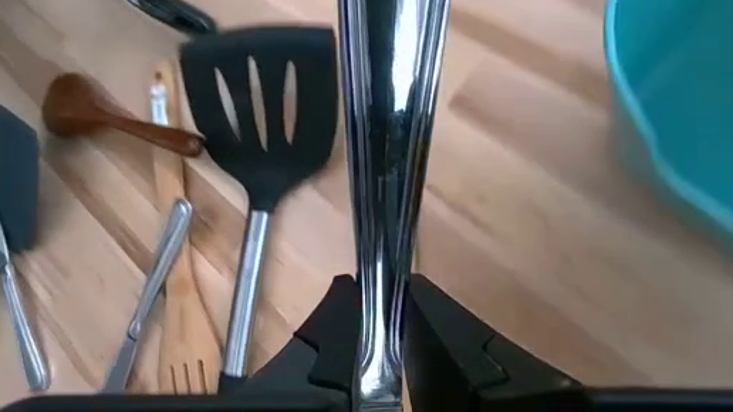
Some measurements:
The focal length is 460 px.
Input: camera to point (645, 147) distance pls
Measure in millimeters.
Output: 162 mm
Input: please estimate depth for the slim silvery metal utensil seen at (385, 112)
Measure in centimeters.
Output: 9.8 cm
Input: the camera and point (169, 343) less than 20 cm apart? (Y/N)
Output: N
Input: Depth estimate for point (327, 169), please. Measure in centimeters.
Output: 30.7 cm
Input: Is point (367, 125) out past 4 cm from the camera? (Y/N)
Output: Y
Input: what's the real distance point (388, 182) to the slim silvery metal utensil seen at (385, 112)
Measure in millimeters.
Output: 15 mm
